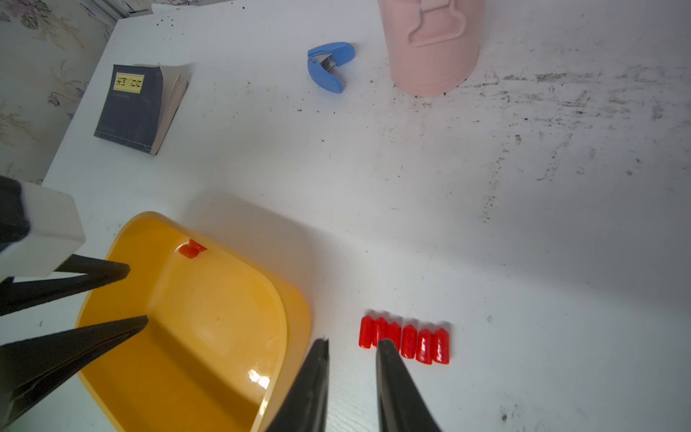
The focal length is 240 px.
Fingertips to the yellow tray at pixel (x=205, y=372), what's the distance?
About 25.2 cm.
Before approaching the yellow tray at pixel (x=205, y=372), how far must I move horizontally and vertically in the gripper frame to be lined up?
15.5 cm left; 17.2 cm down.
